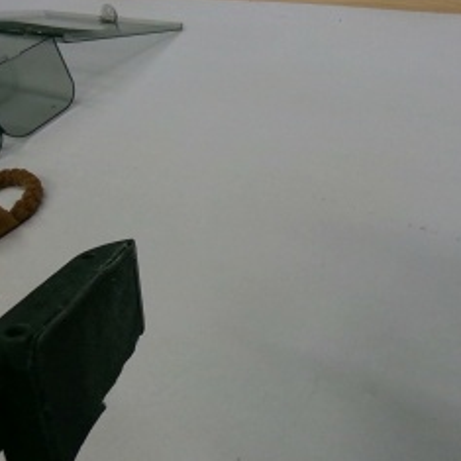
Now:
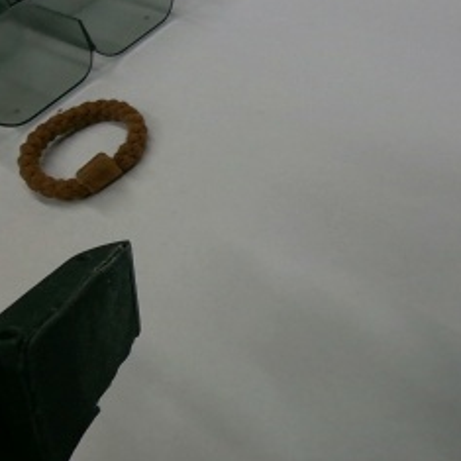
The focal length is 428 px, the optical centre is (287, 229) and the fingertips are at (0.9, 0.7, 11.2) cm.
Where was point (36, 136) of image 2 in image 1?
out of view
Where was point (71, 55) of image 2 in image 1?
out of view
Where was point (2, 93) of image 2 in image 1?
out of view
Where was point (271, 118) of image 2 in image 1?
[145, 172]
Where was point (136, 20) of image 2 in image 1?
[44, 109]
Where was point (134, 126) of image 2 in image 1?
[30, 186]
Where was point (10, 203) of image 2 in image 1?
out of view
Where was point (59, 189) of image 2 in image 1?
out of view
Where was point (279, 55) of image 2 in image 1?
[158, 126]
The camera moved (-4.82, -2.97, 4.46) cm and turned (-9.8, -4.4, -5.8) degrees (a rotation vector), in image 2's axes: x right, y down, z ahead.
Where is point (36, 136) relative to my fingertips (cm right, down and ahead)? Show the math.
In image 1: out of view, so can't triangulate
Depth by eye ~ 18.1 cm
Right of the camera = (x - centre x) * depth / focal length = (36 - 287) * 18.1 / 428 = -10.6 cm
Down from the camera = (y - centre y) * depth / focal length = (136 - 229) * 18.1 / 428 = -3.9 cm
From the fingertips = (right, down, depth) - fingertips = (-10.6, -3.9, 18.1) - (0.9, 0.7, 11.2) = (-11.5, -4.6, 6.9) cm
Between the fingers? no
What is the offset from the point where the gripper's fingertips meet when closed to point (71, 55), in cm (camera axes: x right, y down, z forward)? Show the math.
In image 1: out of view, so can't triangulate
Depth by eye ~ 20.1 cm
Right of the camera = (x - centre x) * depth / focal length = (71 - 287) * 20.1 / 428 = -10.1 cm
Down from the camera = (y - centre y) * depth / focal length = (55 - 229) * 20.1 / 428 = -8.2 cm
From the fingertips = (right, down, depth) - fingertips = (-10.1, -8.2, 20.1) - (0.9, 0.7, 11.2) = (-11.0, -8.9, 8.9) cm
Between the fingers? no
